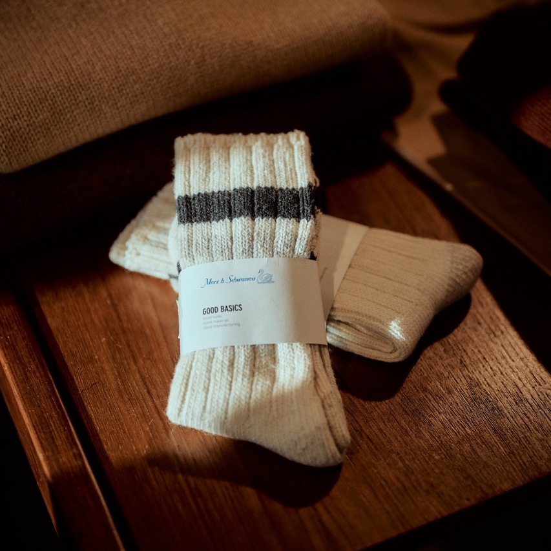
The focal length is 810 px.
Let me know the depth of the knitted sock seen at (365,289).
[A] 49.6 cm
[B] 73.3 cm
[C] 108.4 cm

A

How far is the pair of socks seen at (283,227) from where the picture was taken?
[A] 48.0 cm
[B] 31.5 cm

A

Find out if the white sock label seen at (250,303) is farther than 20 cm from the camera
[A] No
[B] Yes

B

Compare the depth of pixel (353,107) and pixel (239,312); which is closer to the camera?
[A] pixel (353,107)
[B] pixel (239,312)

B

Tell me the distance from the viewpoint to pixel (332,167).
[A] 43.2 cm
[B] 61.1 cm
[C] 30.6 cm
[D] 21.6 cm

B

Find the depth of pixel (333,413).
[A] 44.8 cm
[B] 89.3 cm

A

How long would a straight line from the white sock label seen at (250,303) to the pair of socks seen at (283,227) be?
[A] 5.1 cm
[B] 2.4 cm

A

